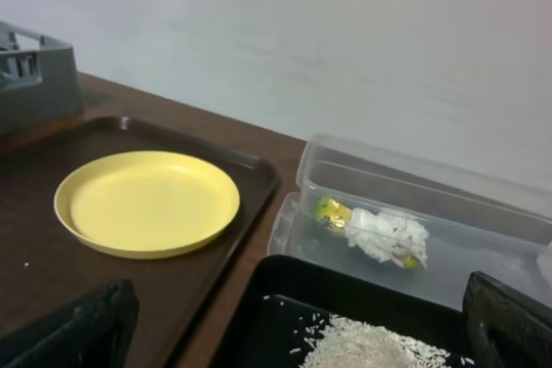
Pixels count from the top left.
- Compute the lateral displacement of the pale yellow plate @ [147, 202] from the center of the fingertips.
(1) 17 centimeters right
(2) 17 centimeters left
- 2
- Compute the distance along the gripper's forward axis from the finger tips to the pale yellow plate.
(1) 26 centimeters
(2) 50 centimeters
- 1
